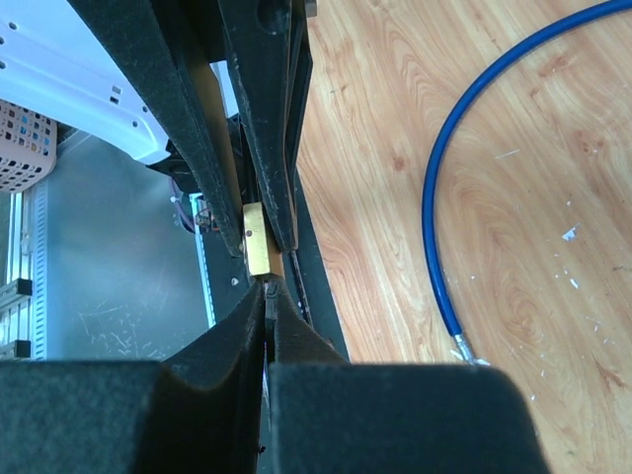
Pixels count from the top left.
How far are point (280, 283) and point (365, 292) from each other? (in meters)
0.315 m.
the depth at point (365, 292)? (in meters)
0.446 m.
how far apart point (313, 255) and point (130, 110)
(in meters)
0.245 m.
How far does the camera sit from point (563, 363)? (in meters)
0.357 m.
